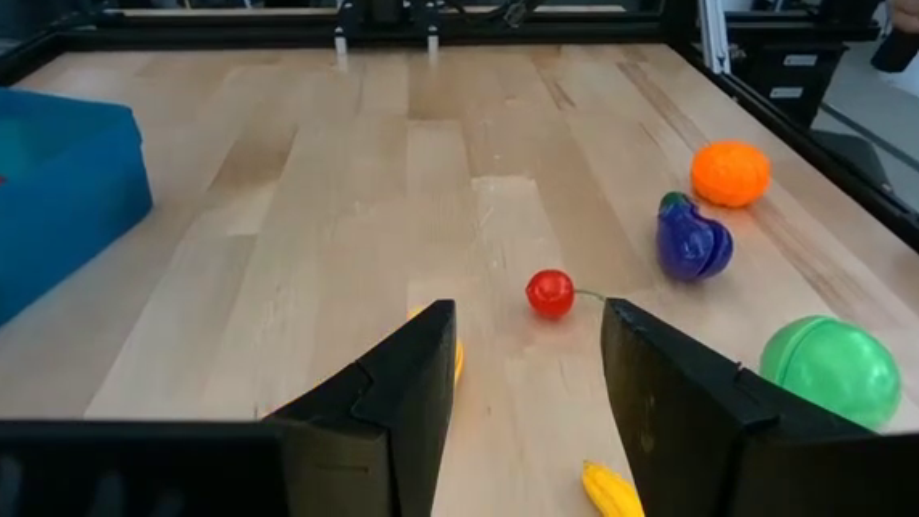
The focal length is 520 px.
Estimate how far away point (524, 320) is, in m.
0.275
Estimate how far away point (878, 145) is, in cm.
222.3
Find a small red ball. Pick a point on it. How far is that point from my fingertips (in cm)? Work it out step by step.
Where the fingertips would meet: pixel (533, 324), depth ~ 11.0 cm
Small red ball: pixel (550, 286), depth ~ 26.6 cm
Forward = object depth - fingertip depth = 26.6 - 11.0 = 15.6 cm
Right of the fingertips ~ 2.3 cm
Down from the fingertips ~ 0.8 cm
Total distance = sqrt(forward**2 + right**2 + down**2) = sqrt(15.6**2 + 2.3**2 + 0.8**2) = 15.8 cm
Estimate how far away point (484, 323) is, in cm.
27.3
